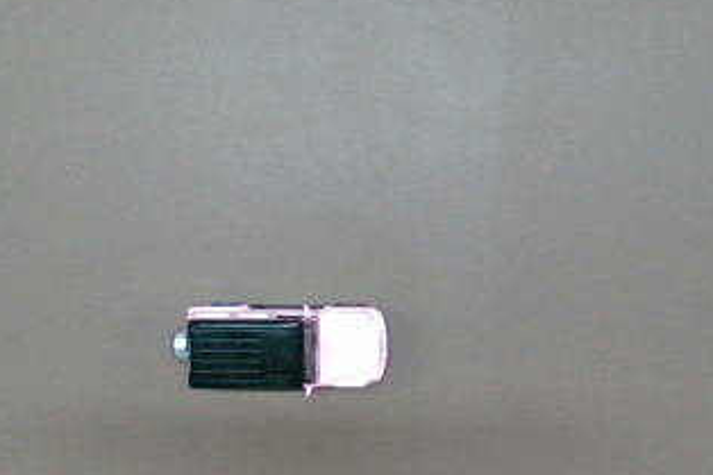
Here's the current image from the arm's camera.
What gripper opening do I need for the little car at pixel column 237, row 346? 5.3 cm
How long is the little car at pixel column 237, row 346 at its longest point? 13.2 cm
Along the viewing direction, how far away is the little car at pixel column 237, row 346? 53.1 cm
